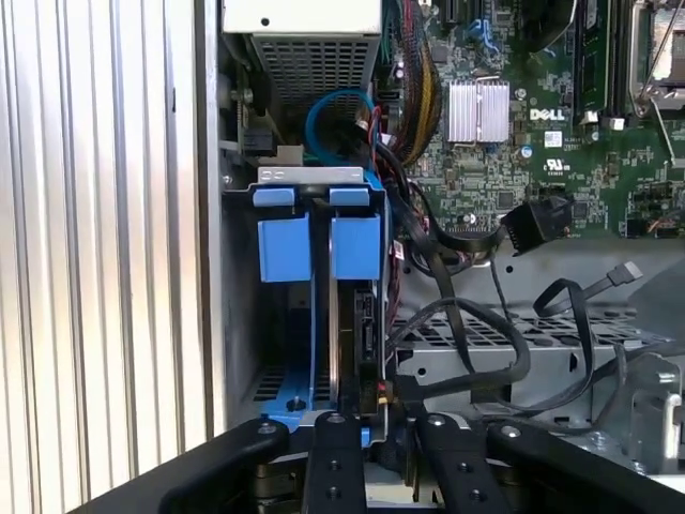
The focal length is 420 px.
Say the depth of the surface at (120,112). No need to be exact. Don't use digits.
thirty-three centimetres

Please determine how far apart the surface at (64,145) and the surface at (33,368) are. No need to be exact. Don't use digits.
eighteen centimetres

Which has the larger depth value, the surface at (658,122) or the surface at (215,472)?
the surface at (658,122)

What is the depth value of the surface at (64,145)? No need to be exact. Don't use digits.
thirty-three centimetres

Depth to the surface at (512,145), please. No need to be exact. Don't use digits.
thirty-one centimetres

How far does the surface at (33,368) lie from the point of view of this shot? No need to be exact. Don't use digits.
thirty-four centimetres

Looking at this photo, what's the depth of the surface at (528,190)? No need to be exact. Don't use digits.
thirty-one centimetres

